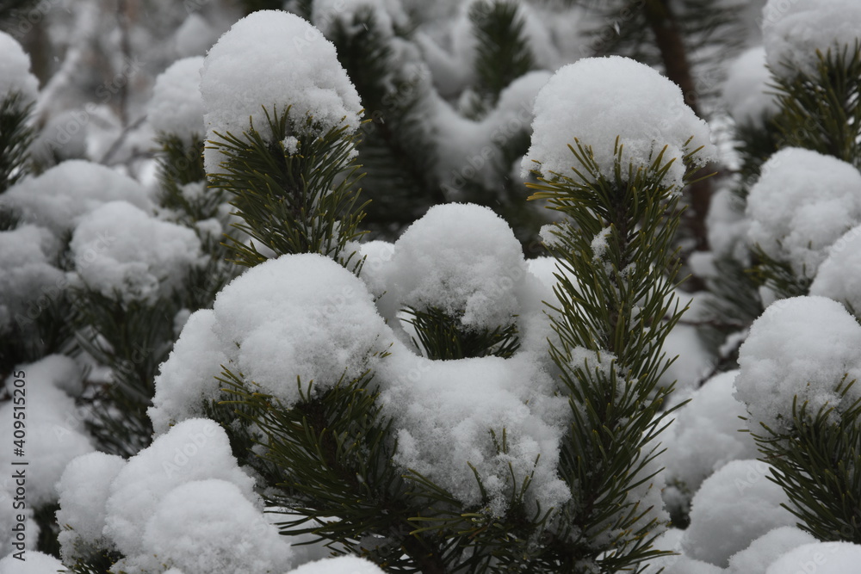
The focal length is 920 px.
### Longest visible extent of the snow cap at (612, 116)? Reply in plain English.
It measures roughly 10.9 centimeters.

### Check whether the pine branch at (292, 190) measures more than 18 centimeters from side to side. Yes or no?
No

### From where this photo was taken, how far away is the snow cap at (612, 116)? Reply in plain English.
57.6 centimeters or so.

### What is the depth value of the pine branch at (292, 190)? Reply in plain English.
62.8 centimeters from the camera.

